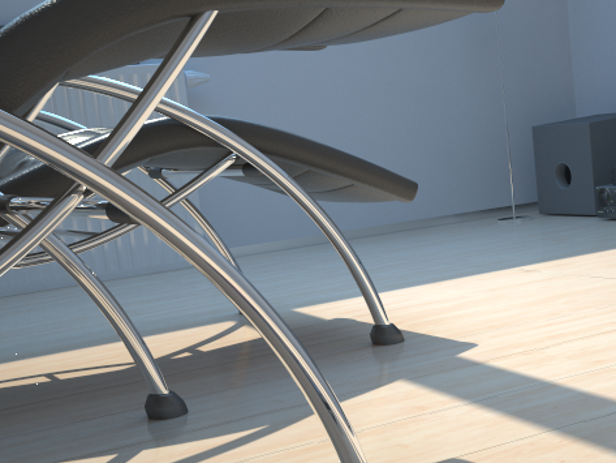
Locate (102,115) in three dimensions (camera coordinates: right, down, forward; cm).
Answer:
(-76, -43, 445)

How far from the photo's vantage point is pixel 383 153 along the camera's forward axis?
513cm

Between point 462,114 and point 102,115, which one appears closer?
point 102,115

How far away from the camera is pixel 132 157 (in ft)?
7.76

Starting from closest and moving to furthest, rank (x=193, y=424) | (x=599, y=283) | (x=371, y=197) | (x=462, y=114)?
(x=193, y=424), (x=371, y=197), (x=599, y=283), (x=462, y=114)

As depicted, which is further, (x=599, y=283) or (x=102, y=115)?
(x=102, y=115)

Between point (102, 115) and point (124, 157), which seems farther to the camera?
point (102, 115)

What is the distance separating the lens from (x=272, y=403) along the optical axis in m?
2.15

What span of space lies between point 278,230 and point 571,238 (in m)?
1.30

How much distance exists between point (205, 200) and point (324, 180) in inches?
82.6

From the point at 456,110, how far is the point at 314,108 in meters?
0.73

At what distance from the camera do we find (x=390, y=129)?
5143 millimetres

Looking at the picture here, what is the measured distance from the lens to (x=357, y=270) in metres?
2.56

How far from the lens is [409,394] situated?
6.86 feet

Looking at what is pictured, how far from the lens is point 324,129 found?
5.00 m

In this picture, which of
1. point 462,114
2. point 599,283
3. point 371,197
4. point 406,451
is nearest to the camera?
point 406,451

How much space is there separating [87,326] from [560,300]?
1.35 meters

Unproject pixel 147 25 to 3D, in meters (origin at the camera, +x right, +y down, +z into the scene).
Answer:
(-0.18, -0.24, 1.37)

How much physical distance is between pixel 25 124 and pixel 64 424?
104 centimetres

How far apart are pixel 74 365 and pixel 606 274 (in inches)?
58.5

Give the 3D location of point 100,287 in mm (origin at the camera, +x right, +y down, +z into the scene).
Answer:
(-362, 99, 2085)

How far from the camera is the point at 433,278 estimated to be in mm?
3562

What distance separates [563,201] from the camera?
16.6ft
